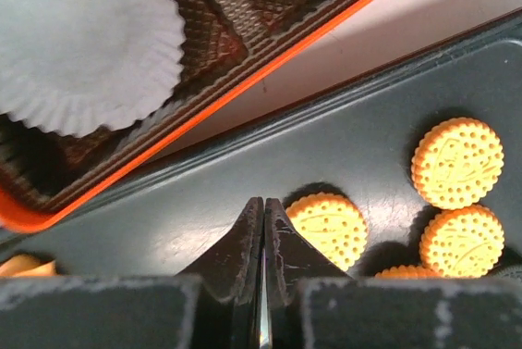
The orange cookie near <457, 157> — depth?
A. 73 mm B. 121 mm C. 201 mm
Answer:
C
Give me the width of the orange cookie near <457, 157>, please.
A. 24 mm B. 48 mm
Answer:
B
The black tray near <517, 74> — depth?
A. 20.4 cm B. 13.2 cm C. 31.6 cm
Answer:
A
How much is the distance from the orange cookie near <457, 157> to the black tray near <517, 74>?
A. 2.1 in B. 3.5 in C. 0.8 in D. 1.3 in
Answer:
A
